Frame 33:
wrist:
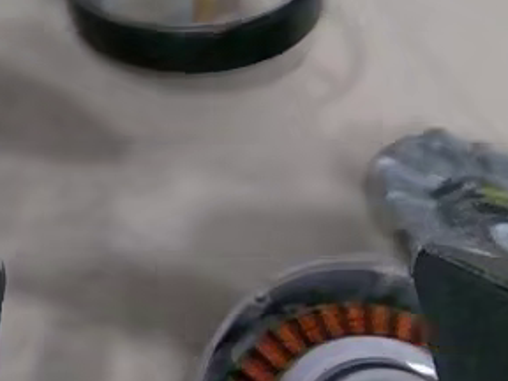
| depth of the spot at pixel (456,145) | 21.9 cm |
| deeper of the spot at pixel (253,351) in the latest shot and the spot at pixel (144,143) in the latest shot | The spot at pixel (144,143) in the latest shot |
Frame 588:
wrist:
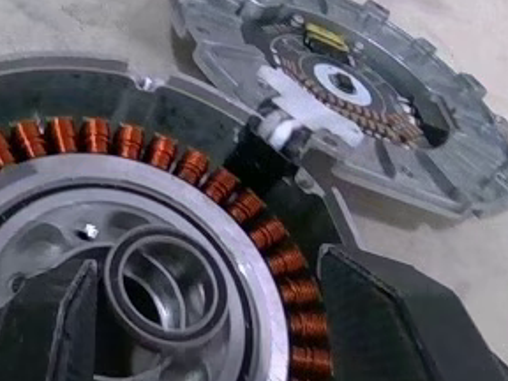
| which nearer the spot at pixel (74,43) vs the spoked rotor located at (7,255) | The spoked rotor located at (7,255) |
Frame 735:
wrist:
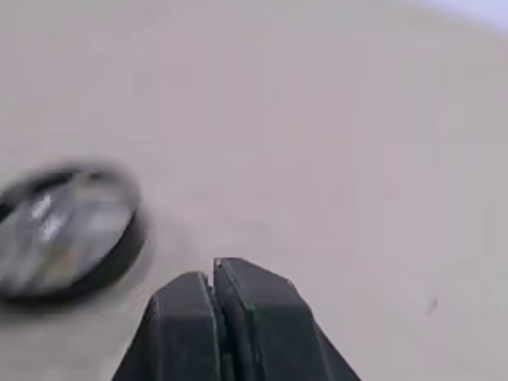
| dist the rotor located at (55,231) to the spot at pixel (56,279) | 2.8 cm |
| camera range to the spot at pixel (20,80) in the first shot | 22.1 cm |
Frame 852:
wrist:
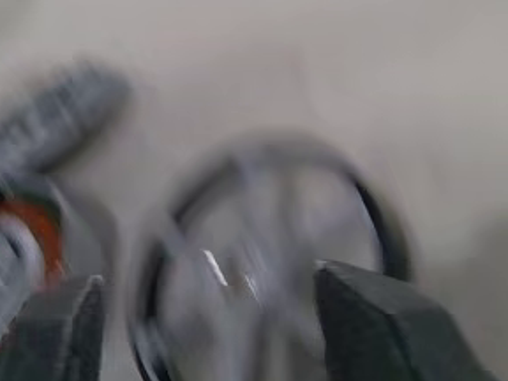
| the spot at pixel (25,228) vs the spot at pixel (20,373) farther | The spot at pixel (25,228) |
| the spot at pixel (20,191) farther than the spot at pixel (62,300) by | 14.5 cm |
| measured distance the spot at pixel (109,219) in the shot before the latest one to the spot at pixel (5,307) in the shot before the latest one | 5.8 cm |
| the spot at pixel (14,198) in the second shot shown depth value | 10.8 cm |
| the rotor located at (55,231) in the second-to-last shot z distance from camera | 28.4 cm |
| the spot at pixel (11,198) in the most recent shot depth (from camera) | 22.8 cm |
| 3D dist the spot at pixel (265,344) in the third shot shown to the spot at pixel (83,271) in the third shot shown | 20.7 cm |
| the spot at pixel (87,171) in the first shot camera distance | 20.4 cm |
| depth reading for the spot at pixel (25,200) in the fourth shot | 22.4 cm |
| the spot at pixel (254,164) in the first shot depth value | 21.4 cm |
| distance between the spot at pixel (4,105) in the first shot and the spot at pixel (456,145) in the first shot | 13.9 cm |
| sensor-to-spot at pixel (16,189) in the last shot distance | 23.0 cm |
